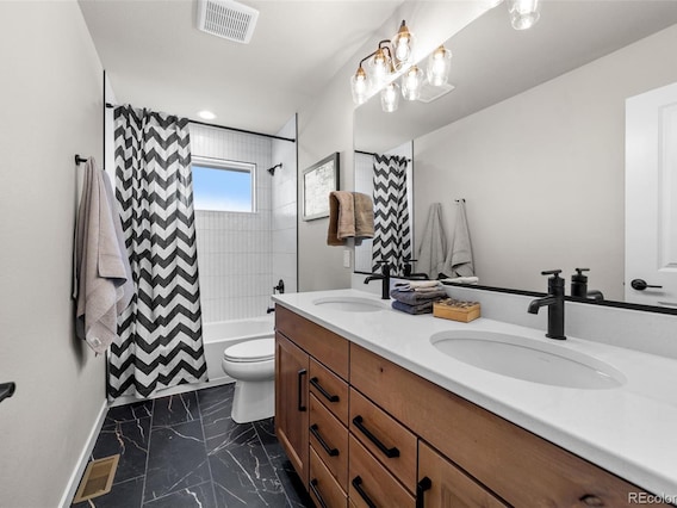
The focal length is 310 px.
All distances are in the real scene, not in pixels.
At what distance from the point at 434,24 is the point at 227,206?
8.24 ft

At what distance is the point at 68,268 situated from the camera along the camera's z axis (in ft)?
4.47

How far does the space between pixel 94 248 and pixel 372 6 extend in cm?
185

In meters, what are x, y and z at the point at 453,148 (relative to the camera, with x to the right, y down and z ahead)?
(0.47, -0.44, 1.30)

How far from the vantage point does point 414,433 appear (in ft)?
2.46

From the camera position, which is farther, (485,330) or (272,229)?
(272,229)

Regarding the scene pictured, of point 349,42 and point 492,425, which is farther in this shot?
point 349,42

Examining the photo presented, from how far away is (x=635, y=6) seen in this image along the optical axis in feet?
2.77

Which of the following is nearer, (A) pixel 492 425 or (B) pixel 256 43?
(A) pixel 492 425

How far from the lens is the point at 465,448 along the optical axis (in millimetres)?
630

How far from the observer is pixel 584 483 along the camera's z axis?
1.51 ft

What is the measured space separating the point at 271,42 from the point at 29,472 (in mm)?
2258

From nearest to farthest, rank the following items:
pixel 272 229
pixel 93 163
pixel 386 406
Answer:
pixel 386 406 → pixel 93 163 → pixel 272 229

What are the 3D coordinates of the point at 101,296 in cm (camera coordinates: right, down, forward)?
(-112, 20, 139)

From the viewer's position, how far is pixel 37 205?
105cm

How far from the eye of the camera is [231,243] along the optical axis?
325 cm

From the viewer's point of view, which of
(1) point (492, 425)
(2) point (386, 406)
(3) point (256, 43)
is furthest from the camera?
(3) point (256, 43)

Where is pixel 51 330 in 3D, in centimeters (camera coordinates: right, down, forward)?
(-114, 31, 117)

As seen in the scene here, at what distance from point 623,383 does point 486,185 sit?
0.73 m

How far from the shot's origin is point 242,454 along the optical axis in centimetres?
169

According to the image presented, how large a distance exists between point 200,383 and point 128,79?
241cm

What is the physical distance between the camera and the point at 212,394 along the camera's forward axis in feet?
7.96

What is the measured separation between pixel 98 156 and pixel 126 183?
365 millimetres
